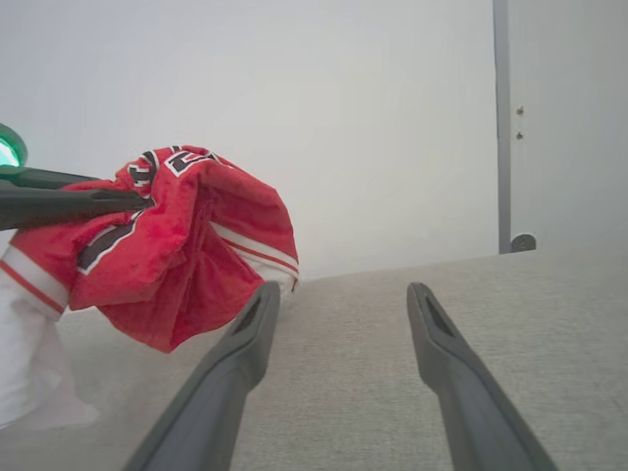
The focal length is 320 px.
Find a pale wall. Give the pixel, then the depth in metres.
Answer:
(379, 97), 0.447 metres

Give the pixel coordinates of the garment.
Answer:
(182, 261)

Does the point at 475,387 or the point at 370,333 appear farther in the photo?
the point at 370,333

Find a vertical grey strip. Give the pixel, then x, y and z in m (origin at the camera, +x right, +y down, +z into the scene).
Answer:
[502, 123], at (0.269, -0.159, 0.438)

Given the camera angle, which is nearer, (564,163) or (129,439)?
(129,439)

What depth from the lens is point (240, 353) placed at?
0.264ft

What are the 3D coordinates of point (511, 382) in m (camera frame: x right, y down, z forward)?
(0.128, 0.096, 0.199)

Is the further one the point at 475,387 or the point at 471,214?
the point at 471,214

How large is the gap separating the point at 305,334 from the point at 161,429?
0.247 m

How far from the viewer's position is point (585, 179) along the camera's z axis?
0.472 metres

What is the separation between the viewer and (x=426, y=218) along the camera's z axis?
1.650 feet

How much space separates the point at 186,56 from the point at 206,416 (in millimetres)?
535

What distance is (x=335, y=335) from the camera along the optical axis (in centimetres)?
29.0

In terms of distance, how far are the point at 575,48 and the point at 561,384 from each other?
0.465m

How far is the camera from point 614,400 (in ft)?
0.554

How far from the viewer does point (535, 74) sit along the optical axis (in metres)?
0.430

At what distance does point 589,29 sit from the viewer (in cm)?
39.3

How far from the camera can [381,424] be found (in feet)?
0.667

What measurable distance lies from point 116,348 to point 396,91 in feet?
1.578

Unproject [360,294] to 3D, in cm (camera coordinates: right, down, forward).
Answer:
(4.9, 6.1, 33.5)
